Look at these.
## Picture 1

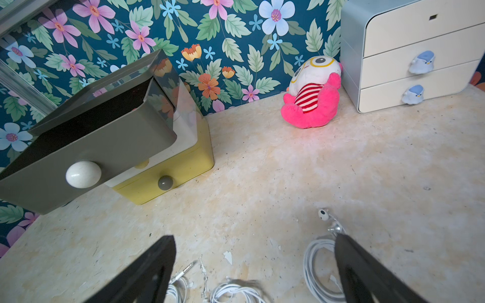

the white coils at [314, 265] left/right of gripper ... Right
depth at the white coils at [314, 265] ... 21.3 centimetres
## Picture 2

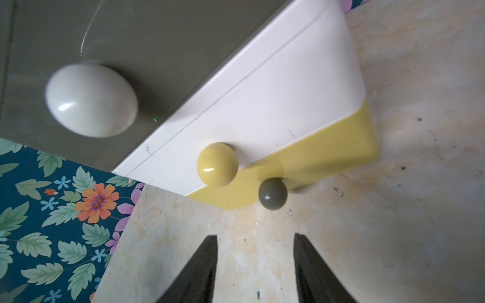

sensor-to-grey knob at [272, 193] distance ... 15.5 centimetres
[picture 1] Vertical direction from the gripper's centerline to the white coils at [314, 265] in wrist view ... Down
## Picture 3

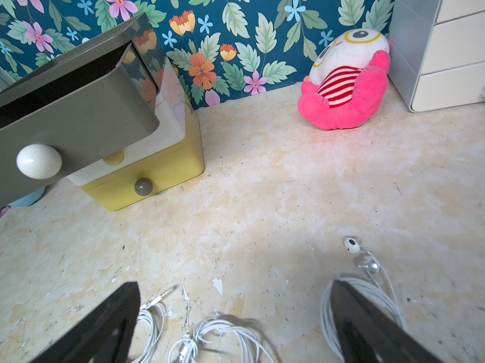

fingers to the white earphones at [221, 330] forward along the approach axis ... 5.5 centimetres
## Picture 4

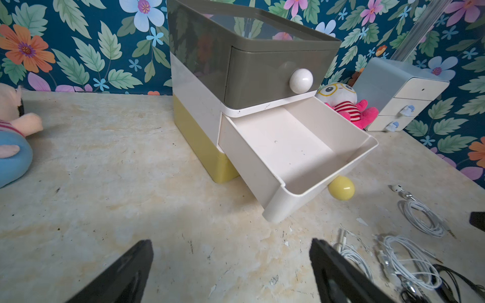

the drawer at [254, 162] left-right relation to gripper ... Right
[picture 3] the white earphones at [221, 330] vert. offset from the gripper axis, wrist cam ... Down 13.1 centimetres
